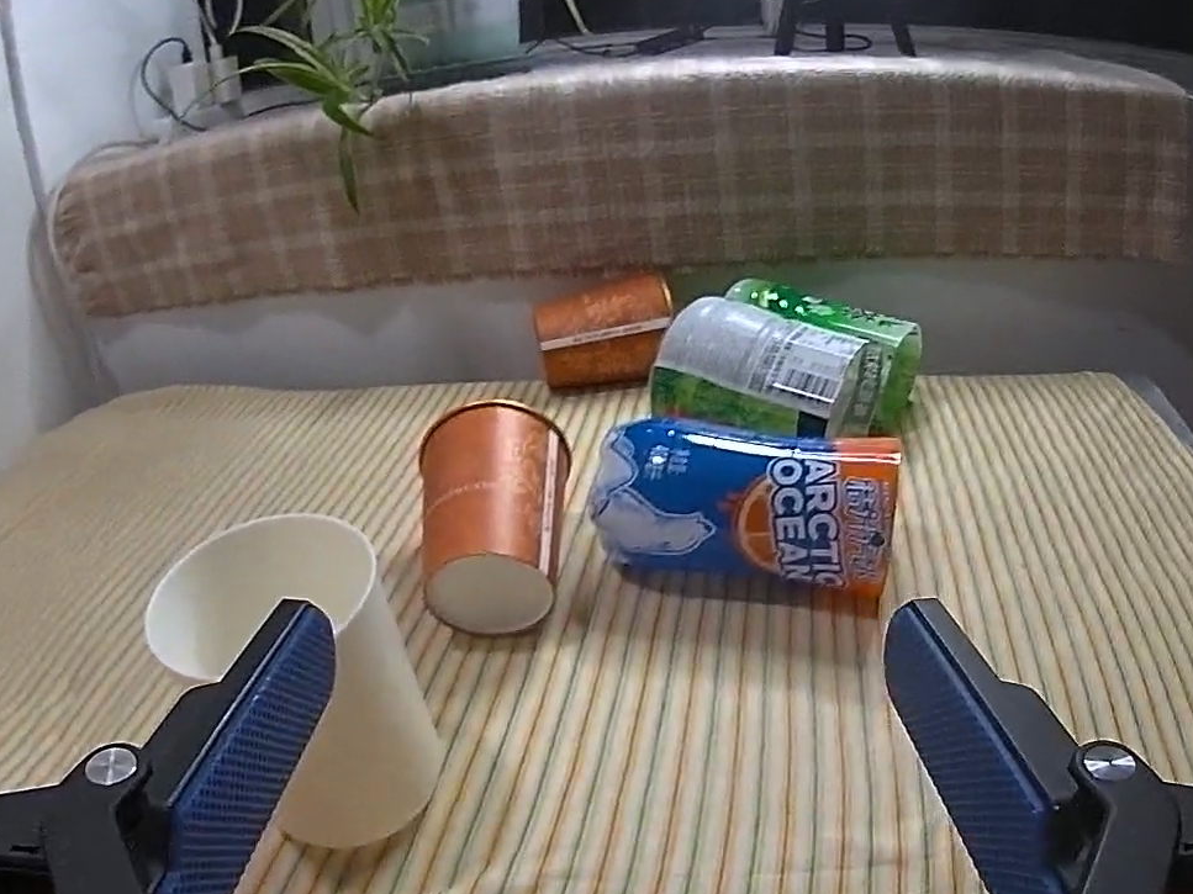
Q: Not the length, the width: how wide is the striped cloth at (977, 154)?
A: Roughly 13.6 cm
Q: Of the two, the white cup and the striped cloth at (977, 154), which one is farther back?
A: The striped cloth
